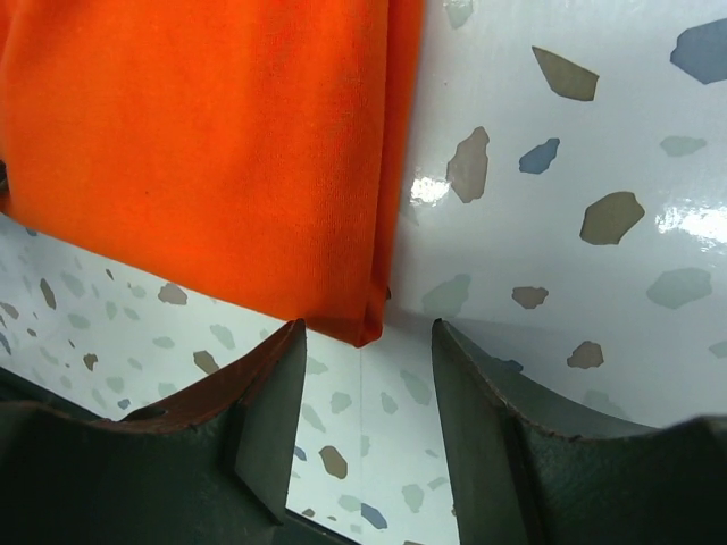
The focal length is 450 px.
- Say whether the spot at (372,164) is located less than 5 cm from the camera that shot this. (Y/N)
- N.
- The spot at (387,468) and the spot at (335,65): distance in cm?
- 15.6 cm.
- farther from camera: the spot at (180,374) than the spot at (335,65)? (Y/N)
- Y.
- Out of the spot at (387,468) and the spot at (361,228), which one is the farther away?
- The spot at (387,468).
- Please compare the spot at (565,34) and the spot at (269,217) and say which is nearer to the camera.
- The spot at (565,34).
